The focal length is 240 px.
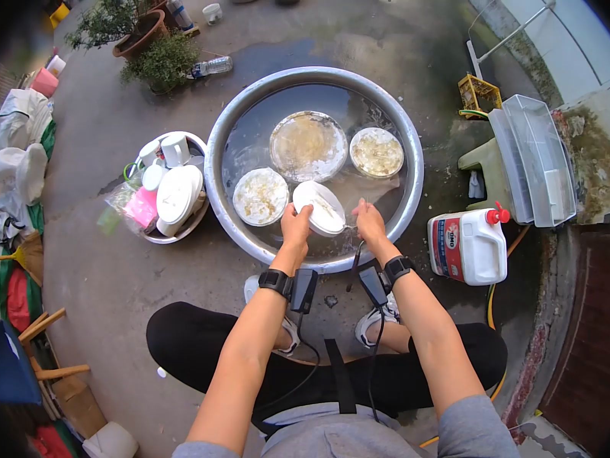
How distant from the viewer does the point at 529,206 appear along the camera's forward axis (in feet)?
1.208

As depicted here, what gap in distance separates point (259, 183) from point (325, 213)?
0.185 metres

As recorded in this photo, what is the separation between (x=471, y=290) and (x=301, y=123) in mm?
784

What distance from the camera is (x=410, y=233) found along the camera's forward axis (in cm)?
68.6

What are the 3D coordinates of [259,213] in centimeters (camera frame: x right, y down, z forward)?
(-11.2, -3.9, 57.5)

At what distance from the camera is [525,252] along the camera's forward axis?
62.8 cm

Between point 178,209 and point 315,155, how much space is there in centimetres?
36.6

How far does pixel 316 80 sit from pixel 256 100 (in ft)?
0.575

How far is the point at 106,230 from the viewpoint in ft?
1.818

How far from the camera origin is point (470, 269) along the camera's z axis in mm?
452

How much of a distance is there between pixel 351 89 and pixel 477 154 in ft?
1.407

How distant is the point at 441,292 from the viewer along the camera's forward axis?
0.671 metres

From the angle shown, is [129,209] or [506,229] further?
[506,229]

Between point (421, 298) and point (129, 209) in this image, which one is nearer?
point (421, 298)

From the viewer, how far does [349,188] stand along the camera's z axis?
1.892 ft

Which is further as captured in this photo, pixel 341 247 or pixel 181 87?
pixel 181 87

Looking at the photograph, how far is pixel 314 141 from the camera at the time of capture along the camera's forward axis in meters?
0.571

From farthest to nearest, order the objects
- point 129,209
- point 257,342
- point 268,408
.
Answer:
1. point 129,209
2. point 268,408
3. point 257,342

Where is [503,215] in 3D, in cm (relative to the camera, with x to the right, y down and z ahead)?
(42.3, -3.3, 36.7)

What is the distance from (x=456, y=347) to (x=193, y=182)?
1.971ft

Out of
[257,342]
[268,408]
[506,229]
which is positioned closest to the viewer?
[257,342]

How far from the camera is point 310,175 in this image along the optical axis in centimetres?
57.4

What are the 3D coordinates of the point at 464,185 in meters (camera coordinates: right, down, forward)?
(0.551, -0.157, 0.670)
